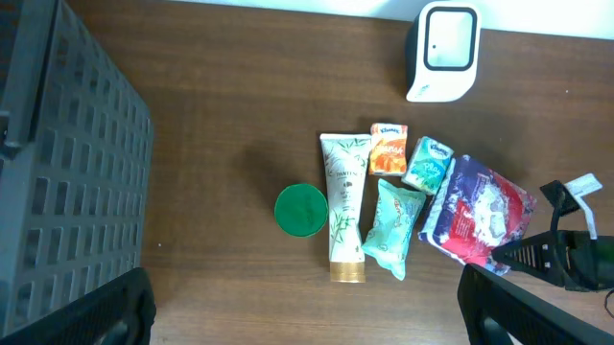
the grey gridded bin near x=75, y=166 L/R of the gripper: Left.
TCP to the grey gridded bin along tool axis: 0.17 m.
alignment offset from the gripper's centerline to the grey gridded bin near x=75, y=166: Left 0.20 m, then down 0.04 m.
